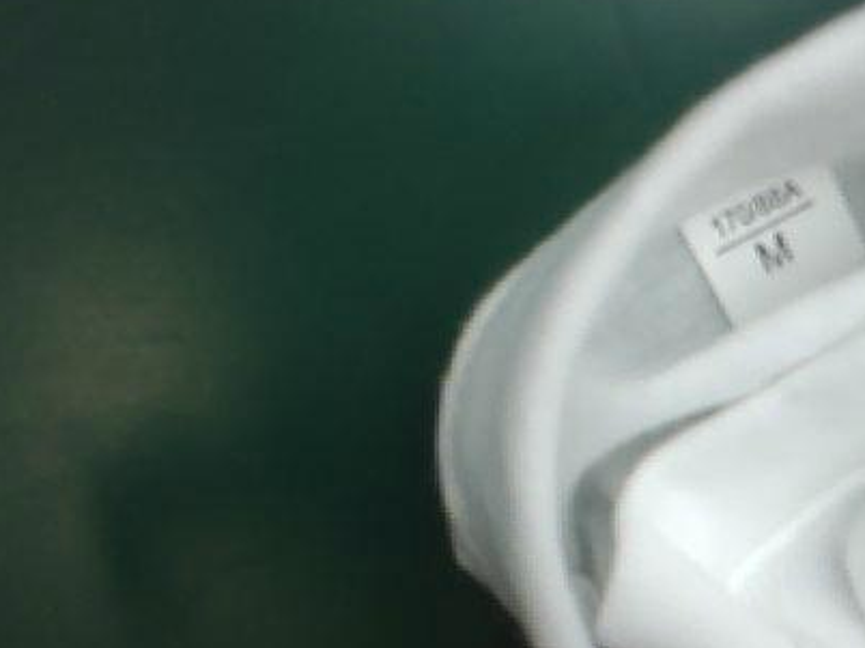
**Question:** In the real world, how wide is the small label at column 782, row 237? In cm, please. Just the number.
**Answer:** 1.5

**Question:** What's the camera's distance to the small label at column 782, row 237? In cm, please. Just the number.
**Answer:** 10.2

